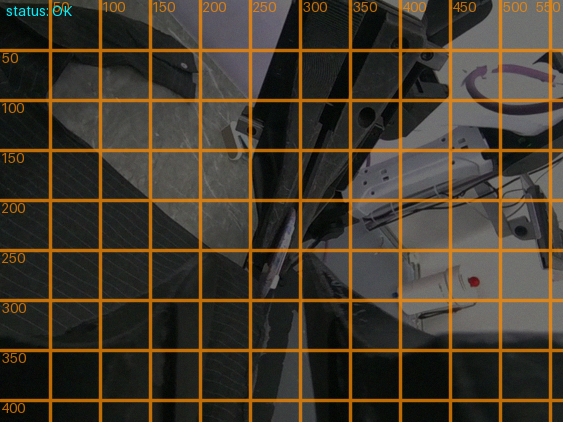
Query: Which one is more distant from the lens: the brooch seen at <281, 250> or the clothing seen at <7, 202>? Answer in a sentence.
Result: Checking the brooch seen at <281, 250> against the clothing seen at <7, 202>, the farther from the camera turns out to be the clothing.
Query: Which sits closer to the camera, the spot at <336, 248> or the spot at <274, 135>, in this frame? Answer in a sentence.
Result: Between the spot at <336, 248> and the spot at <274, 135>, the one closer to the camera is the spot at <274, 135>.
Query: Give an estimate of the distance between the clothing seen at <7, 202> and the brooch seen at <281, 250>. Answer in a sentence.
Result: The segment joining the clothing seen at <7, 202> and the brooch seen at <281, 250> has a length of 0.318 m.
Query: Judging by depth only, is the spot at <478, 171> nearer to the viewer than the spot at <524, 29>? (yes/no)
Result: Yes
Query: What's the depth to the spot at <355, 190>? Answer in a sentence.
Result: The depth at the spot at <355, 190> is 0.554 m.
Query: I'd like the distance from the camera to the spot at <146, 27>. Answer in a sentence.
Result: The camera's distance to the spot at <146, 27> comes out to 0.588 m.
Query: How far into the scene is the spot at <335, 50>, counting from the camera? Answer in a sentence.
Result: The spot at <335, 50> appears at a camera distance of 0.163 m.
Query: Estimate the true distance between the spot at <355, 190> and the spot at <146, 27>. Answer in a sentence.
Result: The vector from the spot at <355, 190> to the spot at <146, 27> has a length of 0.410 m.
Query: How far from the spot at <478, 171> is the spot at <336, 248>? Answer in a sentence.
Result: The vector from the spot at <336, 248> to the spot at <478, 171> has a length of 0.356 m.
